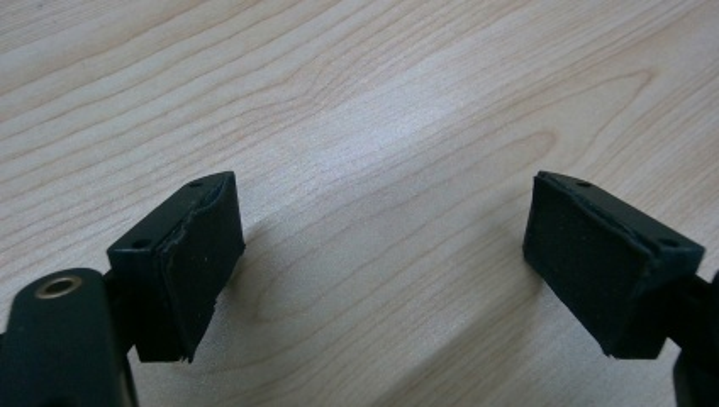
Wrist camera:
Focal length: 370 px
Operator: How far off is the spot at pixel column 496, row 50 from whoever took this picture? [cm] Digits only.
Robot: 13.3
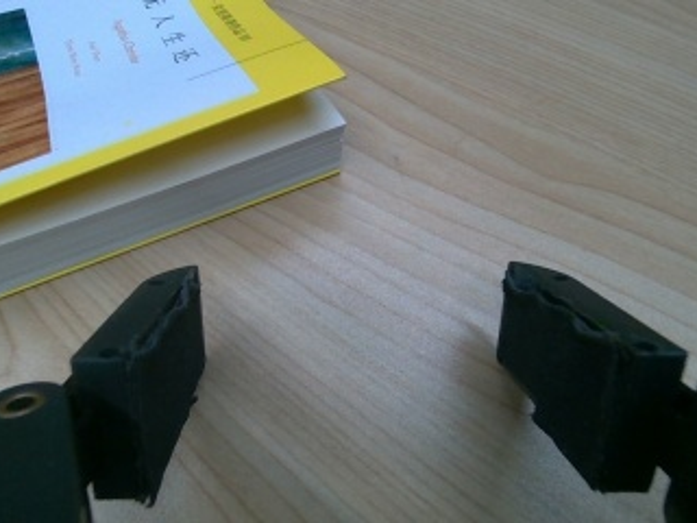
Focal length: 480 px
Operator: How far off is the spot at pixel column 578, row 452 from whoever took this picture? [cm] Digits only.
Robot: 7.2
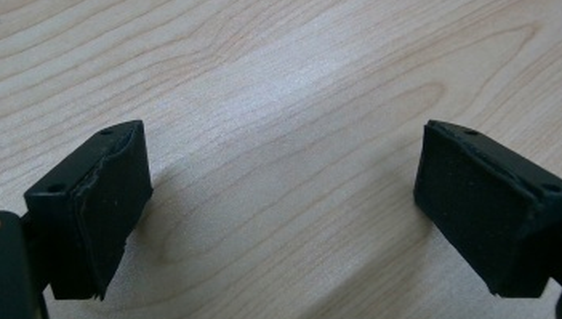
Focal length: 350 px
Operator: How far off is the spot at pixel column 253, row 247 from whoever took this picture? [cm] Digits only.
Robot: 9.6
